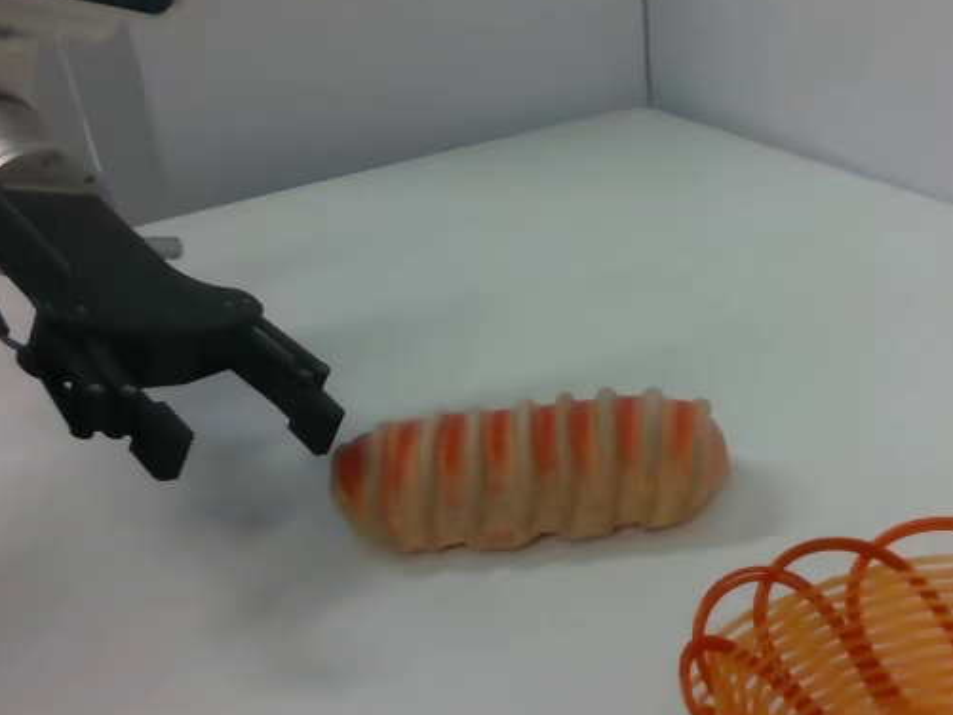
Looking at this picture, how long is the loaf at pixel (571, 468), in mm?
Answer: 149 millimeters end to end.
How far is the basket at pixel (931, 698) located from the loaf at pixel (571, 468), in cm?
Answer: Around 14.4 centimeters, point to point.
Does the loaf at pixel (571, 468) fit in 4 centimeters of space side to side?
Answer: nope
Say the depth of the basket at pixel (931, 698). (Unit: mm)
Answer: Its depth is about 337 millimeters.
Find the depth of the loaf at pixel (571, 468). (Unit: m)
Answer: It's 0.421 meters away.
